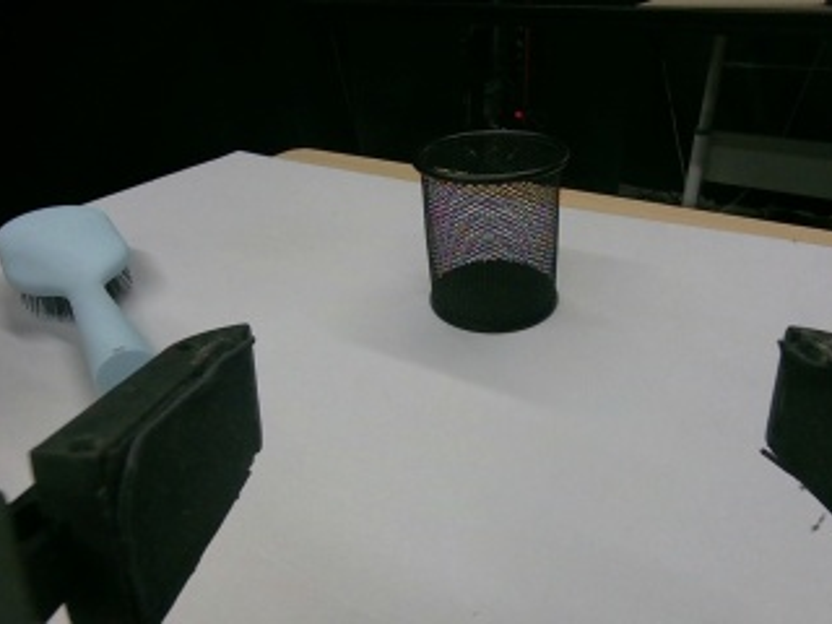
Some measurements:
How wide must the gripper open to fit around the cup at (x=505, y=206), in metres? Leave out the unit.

0.074

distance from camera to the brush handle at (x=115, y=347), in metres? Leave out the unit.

0.292

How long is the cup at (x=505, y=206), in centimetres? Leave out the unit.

12.8

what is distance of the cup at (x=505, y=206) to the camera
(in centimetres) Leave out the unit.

29.9

